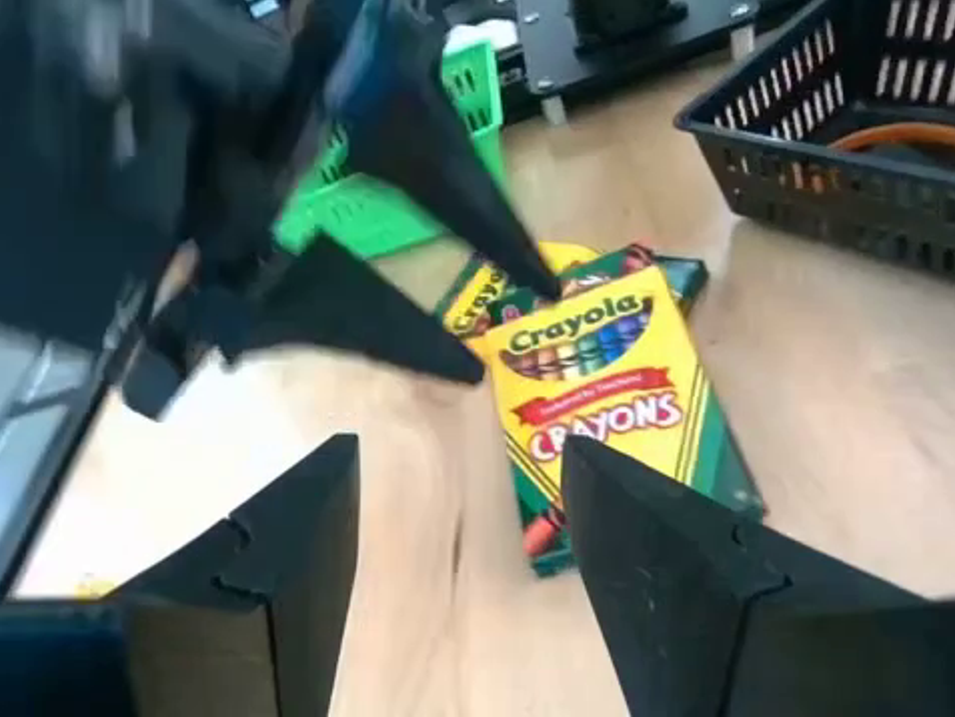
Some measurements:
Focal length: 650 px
The crayon box at x=599, y=377 stays where it is. Does the black basket at x=879, y=59 need to be moved left or right to reach it?
(A) right (B) left
B
In this photo, which way must the black basket at x=879, y=59 travel vertically to reach the crayon box at x=599, y=377: up or down?
(A) down (B) up
A
